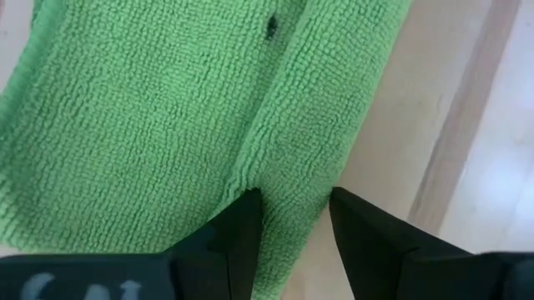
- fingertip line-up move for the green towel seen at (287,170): 4 millimetres left and 16 millimetres up
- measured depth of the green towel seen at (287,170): 97 millimetres
